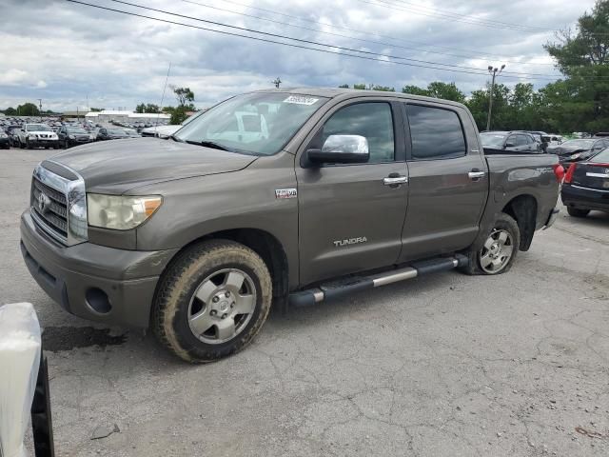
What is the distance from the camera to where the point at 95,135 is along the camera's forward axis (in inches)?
1368

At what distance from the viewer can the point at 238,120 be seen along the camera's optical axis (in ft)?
13.4

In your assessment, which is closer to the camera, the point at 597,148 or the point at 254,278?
the point at 254,278

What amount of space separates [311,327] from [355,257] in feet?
2.17

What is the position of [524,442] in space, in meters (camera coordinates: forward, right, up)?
(2.67, 1.18, -1.14)

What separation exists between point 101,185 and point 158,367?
1237 mm

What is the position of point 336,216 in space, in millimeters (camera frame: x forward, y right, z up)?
(3721, 237, 88)

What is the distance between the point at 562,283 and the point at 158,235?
4473mm

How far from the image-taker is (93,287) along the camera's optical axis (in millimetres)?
2893

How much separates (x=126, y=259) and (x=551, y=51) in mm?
74814

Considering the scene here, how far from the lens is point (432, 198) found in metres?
4.40

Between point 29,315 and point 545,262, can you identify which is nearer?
point 29,315

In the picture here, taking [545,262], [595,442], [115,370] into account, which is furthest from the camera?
[545,262]

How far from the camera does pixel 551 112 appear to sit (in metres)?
63.4

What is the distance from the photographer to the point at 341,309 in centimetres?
436

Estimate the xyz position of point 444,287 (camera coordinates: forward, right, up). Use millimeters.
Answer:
(5094, 1427, -595)

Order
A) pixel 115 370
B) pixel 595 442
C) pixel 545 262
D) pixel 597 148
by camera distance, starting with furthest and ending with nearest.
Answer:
1. pixel 597 148
2. pixel 545 262
3. pixel 115 370
4. pixel 595 442

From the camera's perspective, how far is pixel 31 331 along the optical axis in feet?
3.98

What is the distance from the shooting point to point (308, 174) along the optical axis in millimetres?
3566

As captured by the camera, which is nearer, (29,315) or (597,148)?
(29,315)

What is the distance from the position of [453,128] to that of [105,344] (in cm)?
359

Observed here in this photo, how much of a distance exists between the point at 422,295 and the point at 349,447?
2464 mm

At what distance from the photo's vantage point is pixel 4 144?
2817 centimetres
